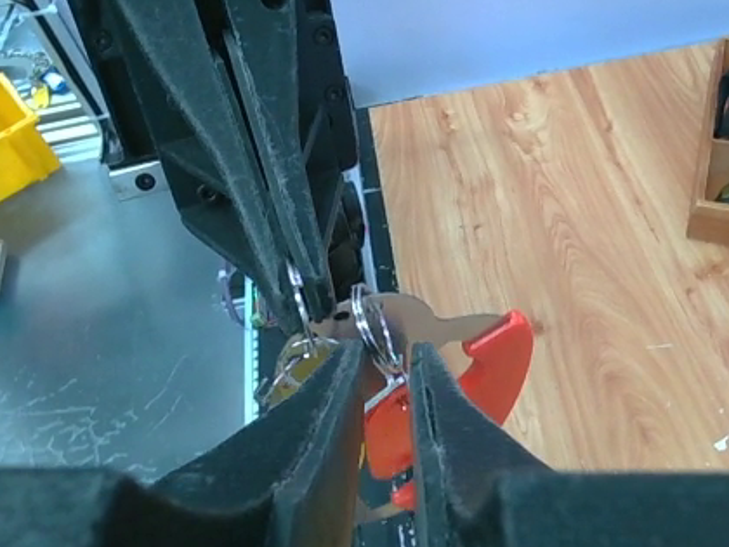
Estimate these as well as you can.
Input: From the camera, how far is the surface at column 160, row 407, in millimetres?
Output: about 614 mm
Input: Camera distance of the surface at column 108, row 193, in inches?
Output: about 31.6 in
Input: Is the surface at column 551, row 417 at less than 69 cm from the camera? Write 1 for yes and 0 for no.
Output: 1
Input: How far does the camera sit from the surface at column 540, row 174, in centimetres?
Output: about 70.3 cm
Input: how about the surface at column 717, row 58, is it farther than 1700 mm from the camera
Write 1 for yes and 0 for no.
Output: 0
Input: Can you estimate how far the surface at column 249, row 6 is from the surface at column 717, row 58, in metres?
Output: about 0.690 m
